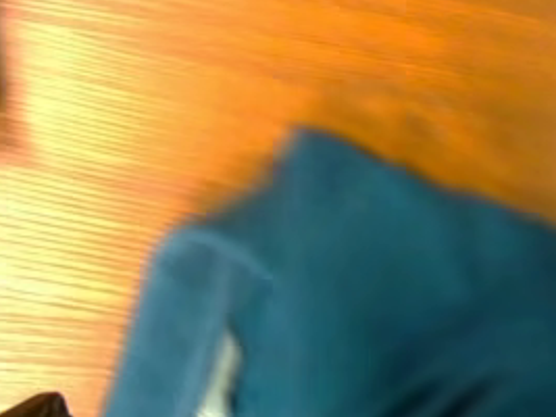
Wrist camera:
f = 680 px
Estimate depth: pixel (307,242). Report lengths in m.
About 0.237 m
Quick one: depth of pixel (488,276), in m?
About 0.257 m
Estimate depth: pixel (48,234). Report lengths in m.
About 0.265 m
